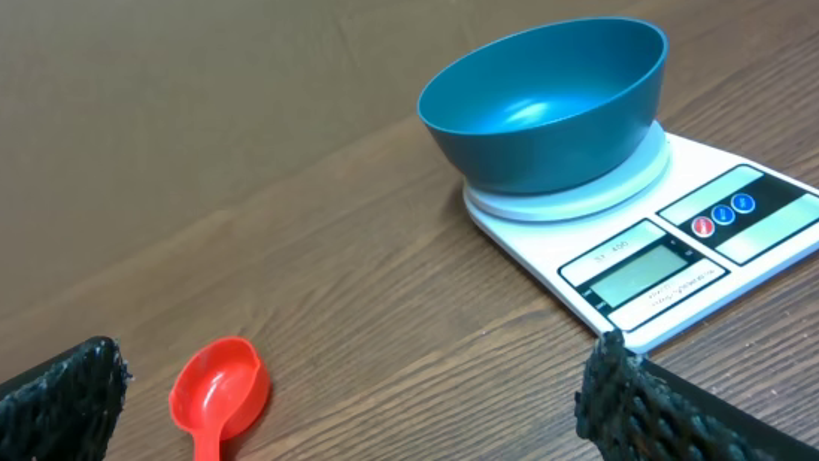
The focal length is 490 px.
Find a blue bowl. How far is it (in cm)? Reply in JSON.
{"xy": [548, 100], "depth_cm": 40.5}
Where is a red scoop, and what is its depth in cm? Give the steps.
Location: (218, 387)
Opposite edges: (185, 431), (258, 352)
Apparent size = √((258 - 185)² + (431 - 352)²) = 108 px
True size ≈ 6.6 cm
Depth = focal length · true size / apparent size = 490 · 6.6 / 108 = 29.9 cm
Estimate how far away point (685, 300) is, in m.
0.25
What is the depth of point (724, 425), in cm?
6.3
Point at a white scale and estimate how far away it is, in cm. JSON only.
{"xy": [658, 266], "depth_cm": 26.7}
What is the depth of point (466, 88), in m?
0.41
